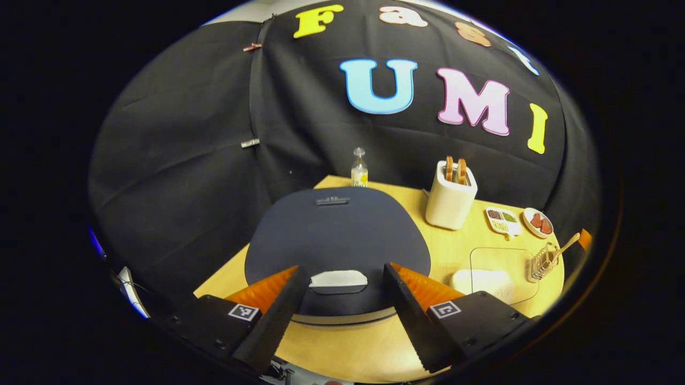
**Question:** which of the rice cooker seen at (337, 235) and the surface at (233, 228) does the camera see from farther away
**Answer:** the surface at (233, 228)

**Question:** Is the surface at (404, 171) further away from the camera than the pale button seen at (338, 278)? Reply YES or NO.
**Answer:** YES

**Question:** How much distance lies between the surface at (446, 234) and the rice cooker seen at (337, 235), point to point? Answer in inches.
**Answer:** 15.4 in

